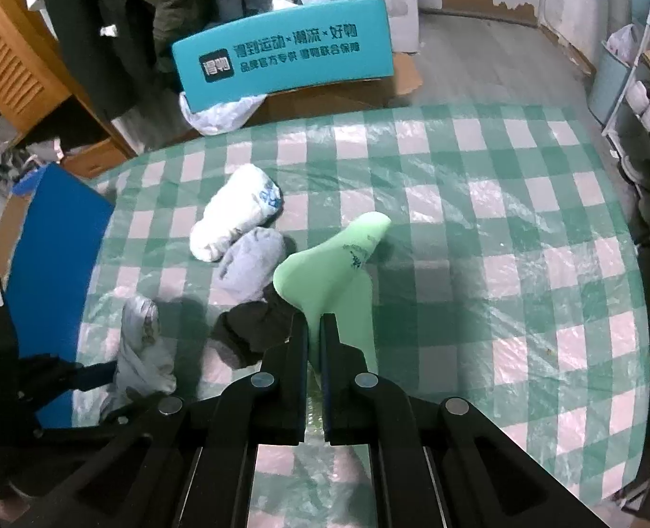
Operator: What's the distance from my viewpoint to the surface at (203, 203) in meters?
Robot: roughly 0.284 m
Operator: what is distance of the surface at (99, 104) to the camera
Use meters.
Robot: roughly 0.418 m
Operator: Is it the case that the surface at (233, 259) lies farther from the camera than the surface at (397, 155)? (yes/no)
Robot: no
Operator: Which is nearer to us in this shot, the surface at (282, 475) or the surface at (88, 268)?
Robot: the surface at (282, 475)
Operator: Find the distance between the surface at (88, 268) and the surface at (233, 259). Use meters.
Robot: roughly 0.214 m
